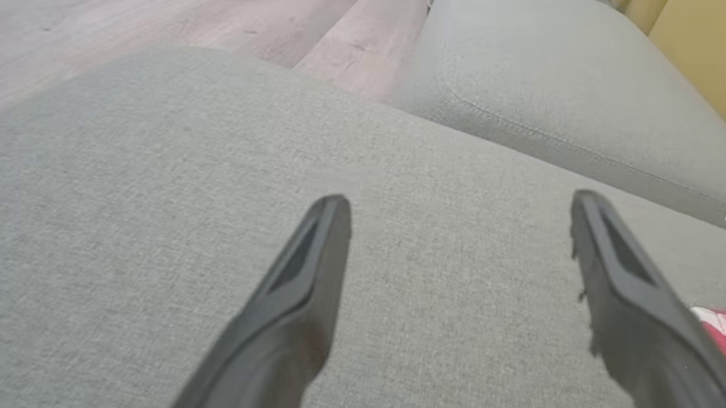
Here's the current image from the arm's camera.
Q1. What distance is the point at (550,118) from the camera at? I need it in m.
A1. Maybe 0.664 metres.

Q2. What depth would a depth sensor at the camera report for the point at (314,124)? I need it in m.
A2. About 0.426 metres from the camera.

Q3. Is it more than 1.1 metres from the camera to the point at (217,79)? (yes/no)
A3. no

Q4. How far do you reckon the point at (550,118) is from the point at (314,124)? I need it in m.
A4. They're about 0.357 metres apart.

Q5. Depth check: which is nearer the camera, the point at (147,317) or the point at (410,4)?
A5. The point at (147,317), I think.

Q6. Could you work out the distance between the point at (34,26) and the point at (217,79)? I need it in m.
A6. approx 0.936 metres

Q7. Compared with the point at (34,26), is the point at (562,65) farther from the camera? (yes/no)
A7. no

